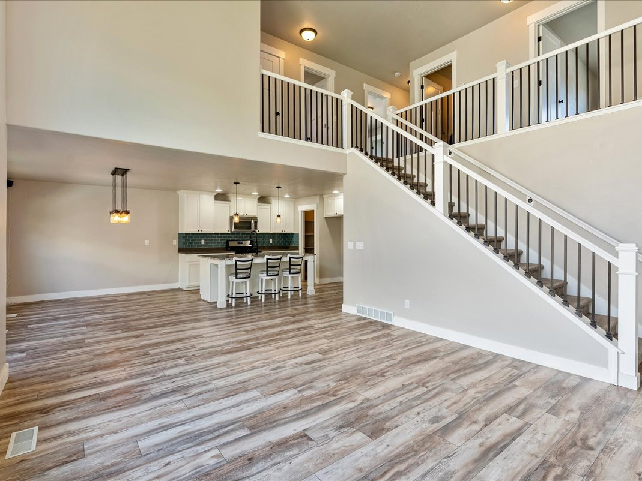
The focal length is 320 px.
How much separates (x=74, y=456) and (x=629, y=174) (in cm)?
555

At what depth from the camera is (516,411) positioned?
93.4 inches

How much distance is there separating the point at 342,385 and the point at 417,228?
7.88 ft

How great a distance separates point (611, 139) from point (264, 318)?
5118 mm

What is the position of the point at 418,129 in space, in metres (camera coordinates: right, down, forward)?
(1.76, -2.01, 5.78)

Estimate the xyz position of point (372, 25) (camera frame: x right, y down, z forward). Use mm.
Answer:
(1000, -4142, 6179)

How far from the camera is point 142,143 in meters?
3.75

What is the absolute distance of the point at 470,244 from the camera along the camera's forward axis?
12.3ft

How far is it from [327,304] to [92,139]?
172 inches

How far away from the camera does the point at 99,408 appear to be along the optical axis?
252cm

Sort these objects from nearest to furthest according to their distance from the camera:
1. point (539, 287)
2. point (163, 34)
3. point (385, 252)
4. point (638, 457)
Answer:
point (638, 457) → point (539, 287) → point (163, 34) → point (385, 252)

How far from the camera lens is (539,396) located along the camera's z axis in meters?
2.59

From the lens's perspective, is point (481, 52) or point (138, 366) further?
point (481, 52)

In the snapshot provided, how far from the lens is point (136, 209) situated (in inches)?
309

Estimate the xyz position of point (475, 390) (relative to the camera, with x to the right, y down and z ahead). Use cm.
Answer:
(131, 127, 270)

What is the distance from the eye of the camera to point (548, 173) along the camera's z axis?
4.21 meters

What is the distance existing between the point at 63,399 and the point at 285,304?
3.84 meters

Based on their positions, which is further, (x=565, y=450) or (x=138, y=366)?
(x=138, y=366)

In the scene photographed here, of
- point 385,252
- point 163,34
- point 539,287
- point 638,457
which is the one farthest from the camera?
point 385,252

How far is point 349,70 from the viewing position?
313 inches

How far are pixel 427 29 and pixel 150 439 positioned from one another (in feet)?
24.6

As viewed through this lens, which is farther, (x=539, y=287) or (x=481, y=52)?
(x=481, y=52)

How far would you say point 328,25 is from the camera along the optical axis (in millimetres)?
6242
